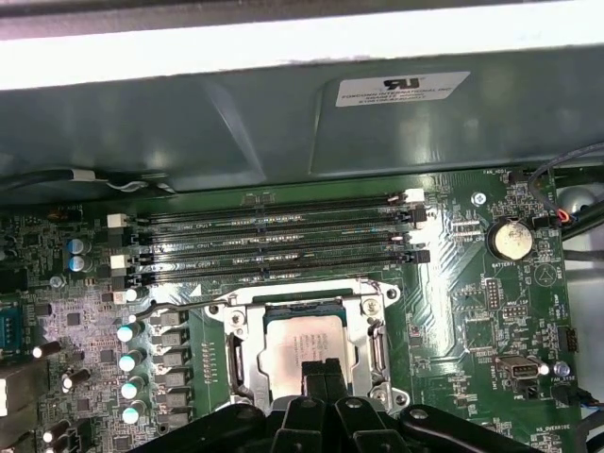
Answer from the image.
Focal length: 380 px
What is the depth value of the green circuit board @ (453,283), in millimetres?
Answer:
It's 200 millimetres away.
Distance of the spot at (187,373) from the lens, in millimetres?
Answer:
About 193 millimetres from the camera.
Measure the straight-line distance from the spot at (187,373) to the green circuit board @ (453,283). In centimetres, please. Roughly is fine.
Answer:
~15 centimetres
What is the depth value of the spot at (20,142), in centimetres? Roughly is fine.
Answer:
Looks like 11 centimetres.
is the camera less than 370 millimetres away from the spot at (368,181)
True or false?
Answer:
true
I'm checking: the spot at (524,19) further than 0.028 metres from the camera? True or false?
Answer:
true
